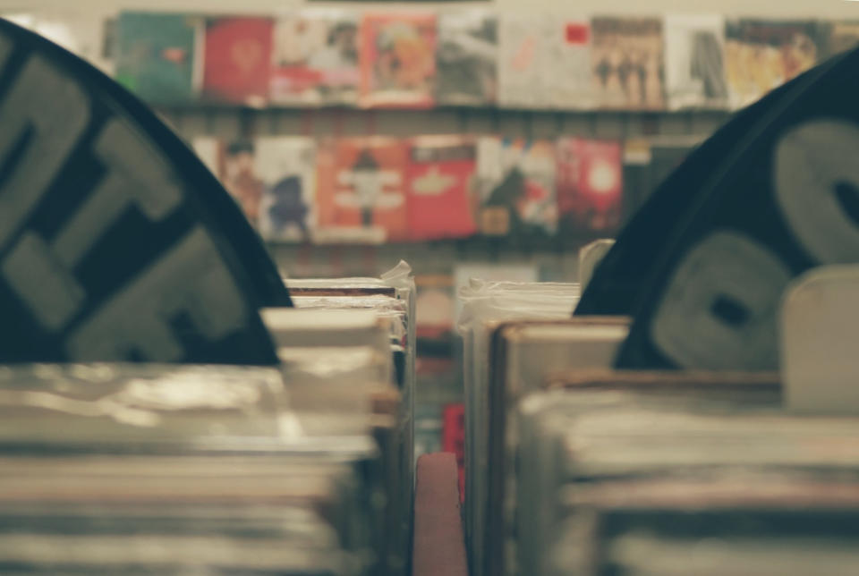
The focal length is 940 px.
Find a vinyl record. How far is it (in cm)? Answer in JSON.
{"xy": [668, 213], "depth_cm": 28.5}
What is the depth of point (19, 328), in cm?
26.4
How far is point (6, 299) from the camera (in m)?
0.265
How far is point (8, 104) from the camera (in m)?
0.265
